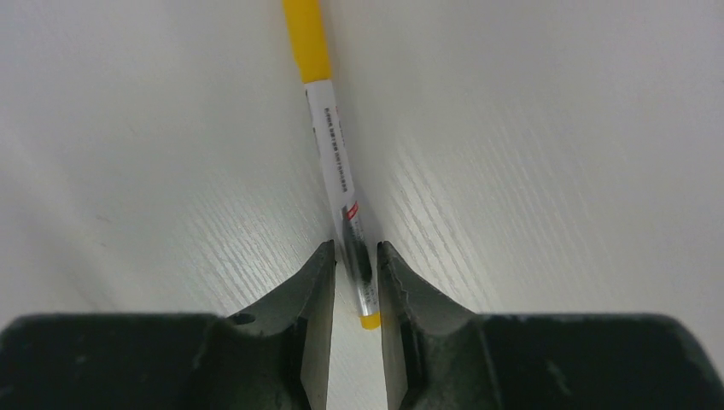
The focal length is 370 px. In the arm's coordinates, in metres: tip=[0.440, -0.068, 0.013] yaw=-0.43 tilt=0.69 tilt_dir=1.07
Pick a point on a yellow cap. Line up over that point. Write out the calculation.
Yellow cap: at (320, 70)
Where the gripper would land: (356, 247)
Error right in the picture ≈ -0.012 m
Error up in the picture ≈ 0.068 m
Picture right, in the arm's axes = (cos(yaw), sin(yaw)) = (cos(-0.43), sin(-0.43)) = (0.909, -0.417)
Picture up, in the arm's axes = (-sin(yaw), cos(yaw)) = (0.417, 0.909)
Move = error right × picture right + error up × picture up = -0.012 × (0.909, -0.417) + 0.068 × (0.417, 0.909) = (0.017, 0.067) m
Goal = tip + move = (0.440, -0.068) + (0.017, 0.067) = (0.457, -0.001) m
Length of the move = √(0.017² + 0.067²) = 0.069 m
Lined up before moving (within 0.02 m)? 0.069 ≥ 0.02, so no
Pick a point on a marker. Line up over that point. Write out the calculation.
Marker: at (320, 102)
Where the gripper would land: (356, 247)
Error right in the picture ≈ -0.013 m
Error up in the picture ≈ 0.057 m
Picture right, in the arm's axes = (cos(yaw), sin(yaw)) = (cos(-0.43), sin(-0.43)) = (0.909, -0.417)
Picture up, in the arm's axes = (-sin(yaw), cos(yaw)) = (0.417, 0.909)
Move = error right × picture right + error up × picture up = -0.013 × (0.909, -0.417) + 0.057 × (0.417, 0.909) = (0.012, 0.057) m
Goal = tip + move = (0.440, -0.068) + (0.012, 0.057) = (0.452, -0.011) m
Length of the move = √(0.012² + 0.057²) = 0.058 m
Lined up before moving (within 0.02 m)? 0.058 ≥ 0.02, so no
